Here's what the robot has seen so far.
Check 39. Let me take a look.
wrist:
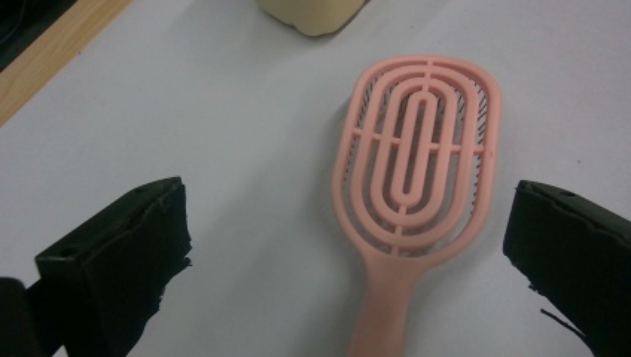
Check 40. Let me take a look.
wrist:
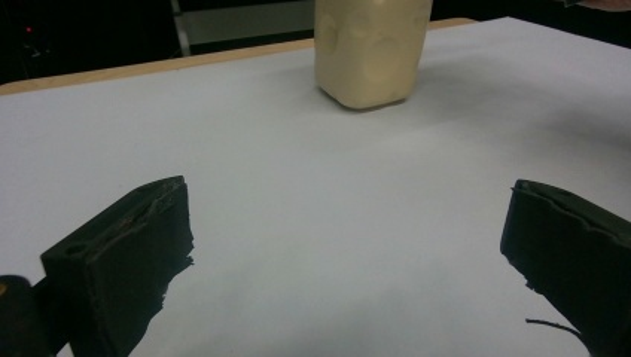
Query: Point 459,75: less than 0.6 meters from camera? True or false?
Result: true
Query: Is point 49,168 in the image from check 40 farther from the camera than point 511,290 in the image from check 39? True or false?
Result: true
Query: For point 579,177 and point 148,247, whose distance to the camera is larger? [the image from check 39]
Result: point 579,177
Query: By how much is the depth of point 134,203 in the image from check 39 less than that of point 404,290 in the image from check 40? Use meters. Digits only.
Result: 0.092
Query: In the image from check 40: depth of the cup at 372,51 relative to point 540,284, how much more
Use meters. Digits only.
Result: 0.188
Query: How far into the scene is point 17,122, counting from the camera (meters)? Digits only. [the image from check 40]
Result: 0.282
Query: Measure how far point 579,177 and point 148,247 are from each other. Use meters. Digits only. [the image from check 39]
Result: 0.201
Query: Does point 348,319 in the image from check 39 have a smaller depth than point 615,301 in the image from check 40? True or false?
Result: false
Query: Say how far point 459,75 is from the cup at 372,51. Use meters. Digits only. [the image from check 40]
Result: 0.171
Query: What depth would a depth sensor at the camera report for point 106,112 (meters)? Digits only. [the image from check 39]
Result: 0.255
